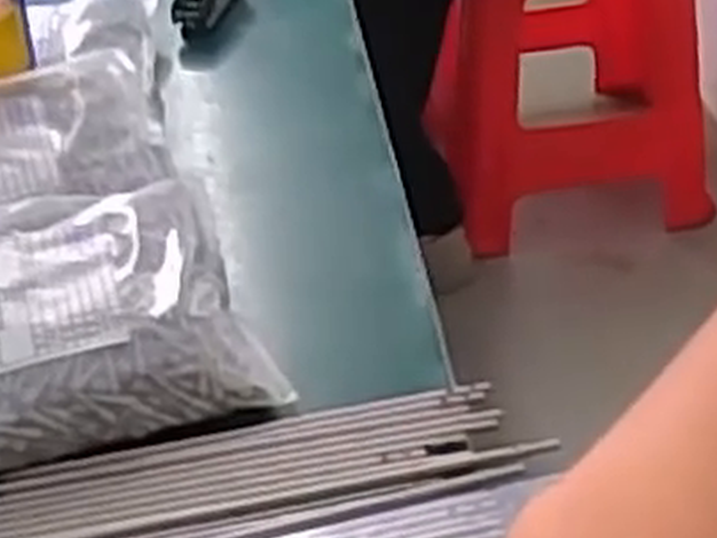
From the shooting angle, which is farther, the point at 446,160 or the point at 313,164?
the point at 446,160

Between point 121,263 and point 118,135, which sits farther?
point 118,135

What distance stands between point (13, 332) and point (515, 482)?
0.262 metres

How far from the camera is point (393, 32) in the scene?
165.1cm

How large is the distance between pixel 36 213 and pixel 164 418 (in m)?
0.159

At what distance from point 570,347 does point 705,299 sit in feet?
0.665

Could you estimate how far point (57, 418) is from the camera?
66.5 centimetres

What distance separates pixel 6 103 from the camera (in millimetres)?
812

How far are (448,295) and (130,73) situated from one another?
2.905 ft

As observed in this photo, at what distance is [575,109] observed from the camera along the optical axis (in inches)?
79.03

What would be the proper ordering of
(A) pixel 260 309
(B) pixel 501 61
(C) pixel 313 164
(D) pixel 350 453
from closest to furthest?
1. (D) pixel 350 453
2. (A) pixel 260 309
3. (C) pixel 313 164
4. (B) pixel 501 61

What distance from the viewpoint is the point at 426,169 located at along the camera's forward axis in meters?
1.750

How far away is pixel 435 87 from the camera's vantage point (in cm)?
171.0

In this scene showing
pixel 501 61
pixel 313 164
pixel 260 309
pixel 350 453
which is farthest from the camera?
pixel 501 61

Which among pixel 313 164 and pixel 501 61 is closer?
pixel 313 164

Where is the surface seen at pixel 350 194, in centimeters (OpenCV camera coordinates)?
(-0.5, -4.7, 84.0)

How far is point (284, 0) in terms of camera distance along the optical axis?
1.007 metres

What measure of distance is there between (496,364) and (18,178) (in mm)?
1009

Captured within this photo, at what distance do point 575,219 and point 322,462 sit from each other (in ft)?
3.888

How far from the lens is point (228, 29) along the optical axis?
0.980m

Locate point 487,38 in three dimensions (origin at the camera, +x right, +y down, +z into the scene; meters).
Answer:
(0.164, -0.294, 1.699)

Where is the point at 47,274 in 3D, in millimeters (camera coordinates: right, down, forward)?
(-163, 3, 710)

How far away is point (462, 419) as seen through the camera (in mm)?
672
